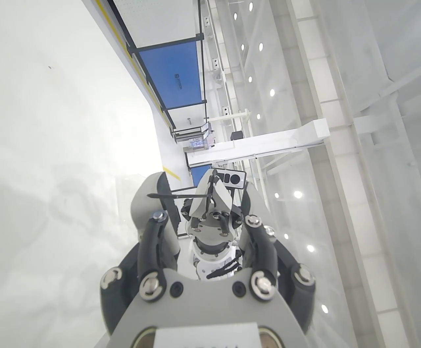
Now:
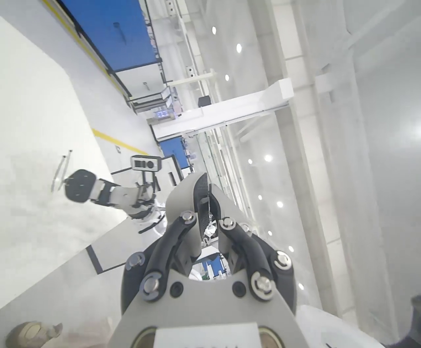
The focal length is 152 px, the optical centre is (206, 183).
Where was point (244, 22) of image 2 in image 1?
[279, 71]
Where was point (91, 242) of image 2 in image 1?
hidden
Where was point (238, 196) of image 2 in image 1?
hidden
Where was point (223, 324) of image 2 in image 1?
on the gripper
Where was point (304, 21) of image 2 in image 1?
[340, 69]
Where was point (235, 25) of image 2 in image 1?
[270, 73]
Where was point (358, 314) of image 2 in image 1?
out of view
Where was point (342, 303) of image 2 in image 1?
out of view
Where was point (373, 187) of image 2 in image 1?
out of view
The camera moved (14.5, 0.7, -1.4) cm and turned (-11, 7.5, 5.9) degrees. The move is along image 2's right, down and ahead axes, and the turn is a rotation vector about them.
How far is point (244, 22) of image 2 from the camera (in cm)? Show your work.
In image 1: (279, 71)
Lens distortion: too large to triangulate
Depth ~ 264.3 cm
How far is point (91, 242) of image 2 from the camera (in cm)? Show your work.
In image 1: hidden, so can't triangulate
Depth ~ 42.0 cm
